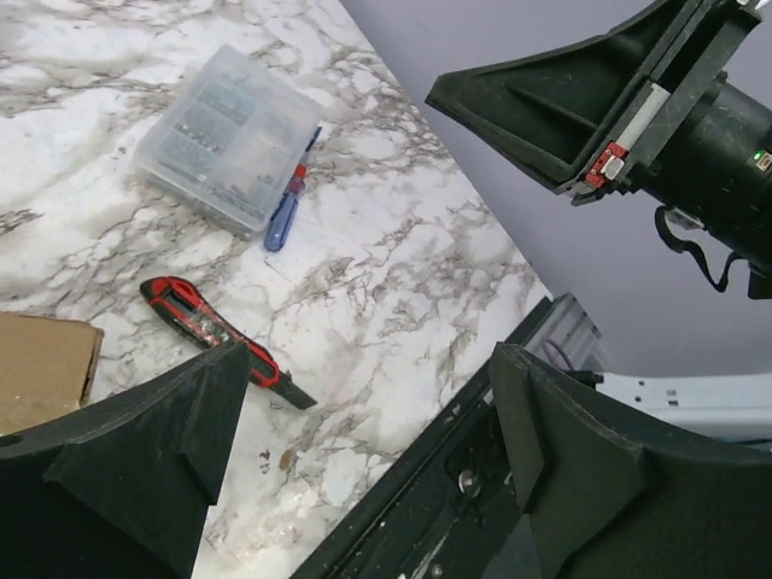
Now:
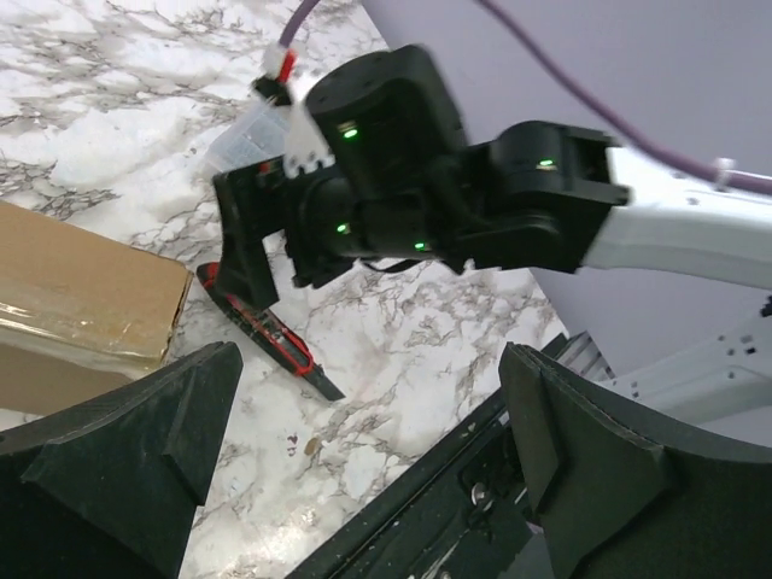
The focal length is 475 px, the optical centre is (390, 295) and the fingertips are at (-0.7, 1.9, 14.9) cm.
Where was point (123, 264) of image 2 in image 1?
[13, 338]
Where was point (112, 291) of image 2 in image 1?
[2, 375]
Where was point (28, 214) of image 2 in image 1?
out of view
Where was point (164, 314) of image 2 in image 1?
[69, 388]
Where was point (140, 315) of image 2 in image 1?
[38, 397]
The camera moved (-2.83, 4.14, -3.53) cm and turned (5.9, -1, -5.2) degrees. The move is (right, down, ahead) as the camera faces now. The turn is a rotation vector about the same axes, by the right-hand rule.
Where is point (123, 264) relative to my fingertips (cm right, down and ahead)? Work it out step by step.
Match in image 1: (13, 338)
Lens distortion: small
Without the rotation = (13, 338) rotated by (-5.9, 1, 5.2) degrees = (18, 353)
Disparity in x = 18 − 123 = -105 px
Pixels from centre = 18 − 390 = -372 px
Depth = (focal length × move right − pixels from centre × move ahead) ÷ disparity = (475 × (-2.83) − (-372) × (-3.53)) ÷ (-105) = (-1344.25 − 1313.16) ÷ (-105) = -2657.41 ÷ (-105) = 25.3 cm
Right of the camera = (x − centre x) × depth ÷ focal length = (123 − 390) × 25.3 ÷ 475 = -14.2 cm
Down from the camera = (y − centre y) × depth ÷ focal length = (264 − 295) × 25.3 ÷ 475 = -1.7 cm
From the fingertips = (right, down, depth) − fingertips = (-14.2, -1.7, 25.3) − (-0.7, 1.9, 14.9) = (-13.5, -3.6, 10.4) cm
Would the fingertips close on that exact spot? no
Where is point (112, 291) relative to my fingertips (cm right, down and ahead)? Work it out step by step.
Match in image 1: (2, 375)
Lens distortion: small
Without the rotation = (2, 375) rotated by (-5.9, 1, 5.2) degrees = (1, 389)
Disparity in x = 1 − 112 = -111 px
Pixels from centre = 1 − 390 = -389 px
Depth = (focal length × move right − pixels from centre × move ahead) ÷ disparity = (475 × (-2.83) − (-389) × (-3.53)) ÷ (-111) = (-1344.25 − 1373.17) ÷ (-111) = -2717.42 ÷ (-111) = 24.5 cm
Right of the camera = (x − centre x) × depth ÷ focal length = (112 − 390) × 24.5 ÷ 475 = -14.3 cm
Down from the camera = (y − centre y) × depth ÷ focal length = (291 − 295) × 24.5 ÷ 475 = -0.2 cm
From the fingertips = (right, down, depth) − fingertips = (-14.3, -0.2, 24.5) − (-0.7, 1.9, 14.9) = (-13.6, -2.1, 9.6) cm
Would the fingertips close on that exact spot? no
